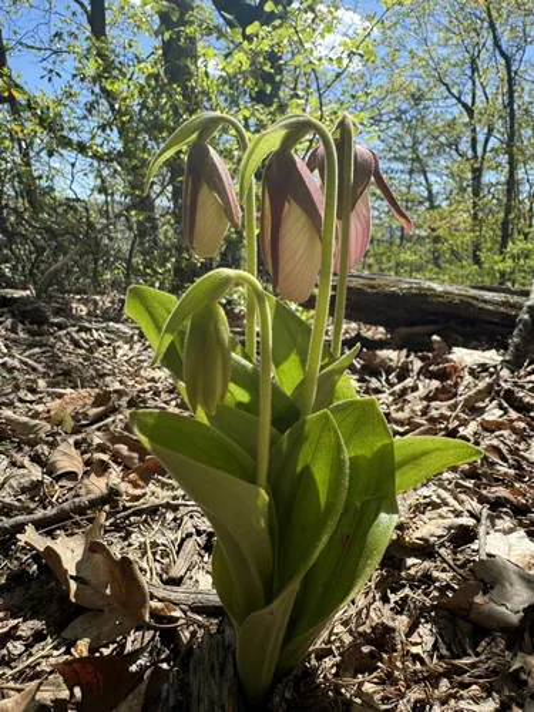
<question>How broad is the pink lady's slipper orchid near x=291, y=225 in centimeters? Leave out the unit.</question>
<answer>2.6</answer>
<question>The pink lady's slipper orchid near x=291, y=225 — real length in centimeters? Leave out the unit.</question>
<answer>6.3</answer>
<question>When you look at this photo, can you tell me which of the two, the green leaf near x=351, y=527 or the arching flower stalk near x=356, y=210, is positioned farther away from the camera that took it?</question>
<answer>arching flower stalk</answer>
